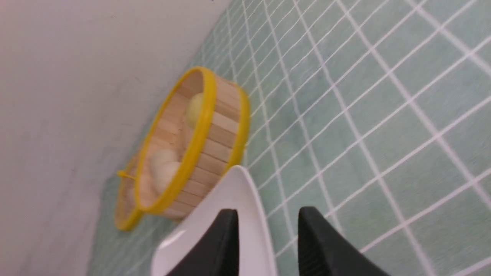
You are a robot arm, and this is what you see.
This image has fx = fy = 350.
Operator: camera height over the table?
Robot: 19.2 centimeters
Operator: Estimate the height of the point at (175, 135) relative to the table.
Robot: 4.0 centimeters
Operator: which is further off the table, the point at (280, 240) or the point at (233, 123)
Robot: the point at (233, 123)
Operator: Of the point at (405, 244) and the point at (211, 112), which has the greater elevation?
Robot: the point at (211, 112)
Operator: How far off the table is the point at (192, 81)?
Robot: 5.5 centimeters
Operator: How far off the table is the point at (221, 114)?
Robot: 4.5 centimeters
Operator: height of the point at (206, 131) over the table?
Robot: 5.7 centimeters
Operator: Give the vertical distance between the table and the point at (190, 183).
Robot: 4.7 centimeters
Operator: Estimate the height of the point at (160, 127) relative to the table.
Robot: 6.5 centimeters
